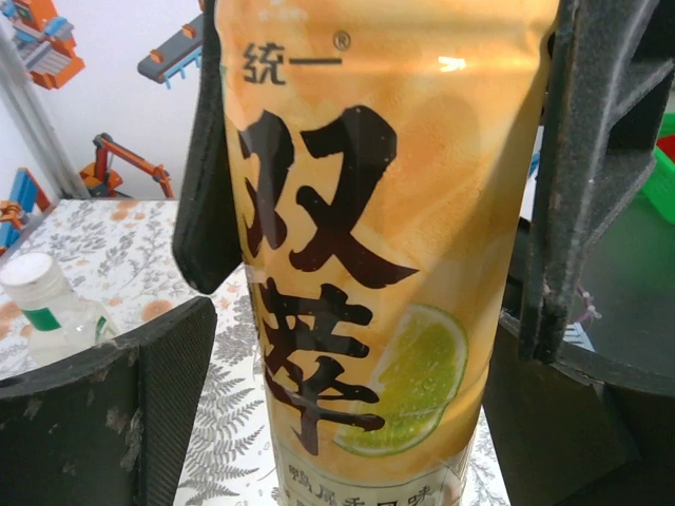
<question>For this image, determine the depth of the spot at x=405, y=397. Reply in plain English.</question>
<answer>The depth is 8.6 centimeters.</answer>
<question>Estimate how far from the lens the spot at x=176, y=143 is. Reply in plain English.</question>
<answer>The spot at x=176, y=143 sits about 76.1 centimeters away.</answer>
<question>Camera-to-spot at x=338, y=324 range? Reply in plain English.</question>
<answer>Roughly 7.4 centimeters.</answer>
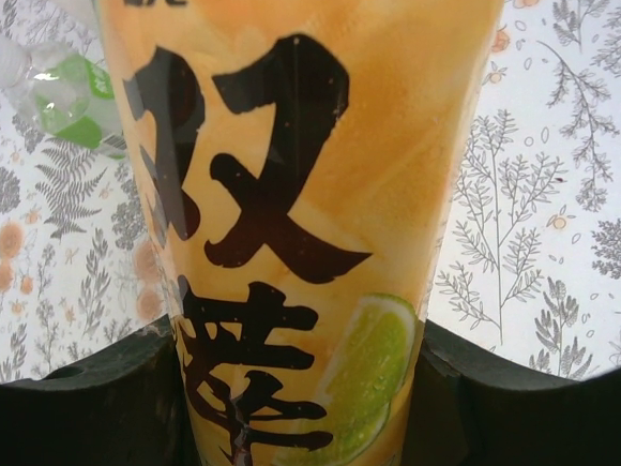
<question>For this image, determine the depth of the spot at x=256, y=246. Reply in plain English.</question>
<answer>The depth is 6.3 centimeters.</answer>
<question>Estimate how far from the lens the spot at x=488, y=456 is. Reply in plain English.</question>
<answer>The spot at x=488, y=456 sits about 6.4 centimeters away.</answer>
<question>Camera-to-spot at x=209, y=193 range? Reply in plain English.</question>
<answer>Roughly 6.0 centimeters.</answer>
